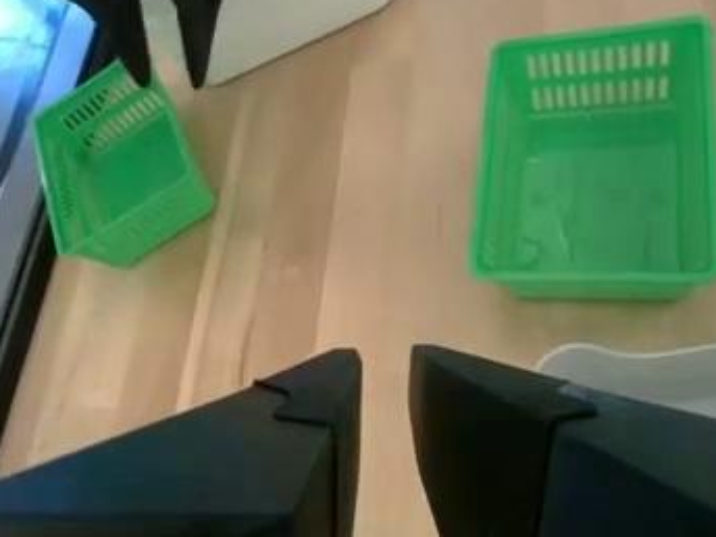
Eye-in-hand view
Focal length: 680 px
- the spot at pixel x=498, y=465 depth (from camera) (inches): 2.7
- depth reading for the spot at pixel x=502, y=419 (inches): 2.8
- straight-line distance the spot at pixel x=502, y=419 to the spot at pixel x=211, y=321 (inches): 14.7
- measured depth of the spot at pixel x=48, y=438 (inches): 17.1
